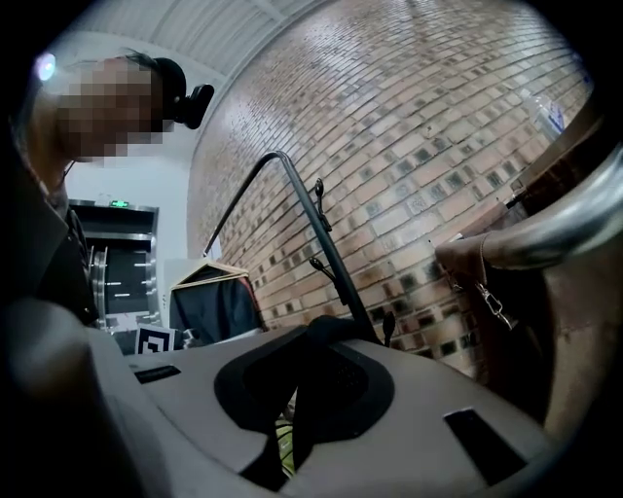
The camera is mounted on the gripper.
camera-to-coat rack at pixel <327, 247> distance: 280 mm
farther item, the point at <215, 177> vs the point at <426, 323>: The point at <215, 177>
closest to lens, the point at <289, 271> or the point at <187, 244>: The point at <289, 271>
